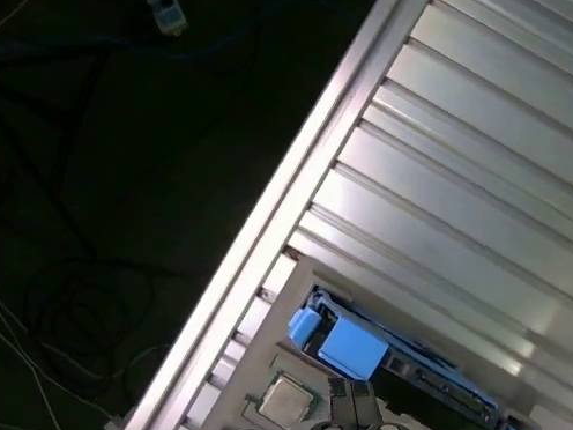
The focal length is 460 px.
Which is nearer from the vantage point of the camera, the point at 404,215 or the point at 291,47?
the point at 404,215

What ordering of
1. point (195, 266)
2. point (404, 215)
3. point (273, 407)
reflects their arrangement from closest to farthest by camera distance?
point (273, 407) < point (404, 215) < point (195, 266)

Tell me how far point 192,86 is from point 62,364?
810 millimetres

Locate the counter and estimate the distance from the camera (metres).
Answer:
[504, 116], 0.363 metres

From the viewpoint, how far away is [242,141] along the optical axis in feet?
3.997

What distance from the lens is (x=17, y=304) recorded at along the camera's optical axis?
4.084 ft

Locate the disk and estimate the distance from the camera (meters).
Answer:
[350,349], 0.205 meters

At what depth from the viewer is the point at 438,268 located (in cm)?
35.9

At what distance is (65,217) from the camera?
1.220 meters

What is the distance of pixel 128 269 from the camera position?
4.012 ft

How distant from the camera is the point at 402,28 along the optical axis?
1.222ft

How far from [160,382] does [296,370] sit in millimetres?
112

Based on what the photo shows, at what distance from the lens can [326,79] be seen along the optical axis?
1218mm

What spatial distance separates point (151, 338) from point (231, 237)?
13.22 inches

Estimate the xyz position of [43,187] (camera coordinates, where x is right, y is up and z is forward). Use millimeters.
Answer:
(-611, 68, 1191)

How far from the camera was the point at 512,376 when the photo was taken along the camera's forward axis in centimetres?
34.6

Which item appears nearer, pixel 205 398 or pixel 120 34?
pixel 205 398

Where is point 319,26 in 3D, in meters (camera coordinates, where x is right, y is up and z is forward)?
(0.089, 0.504, 1.226)

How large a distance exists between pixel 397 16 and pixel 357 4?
0.948 metres
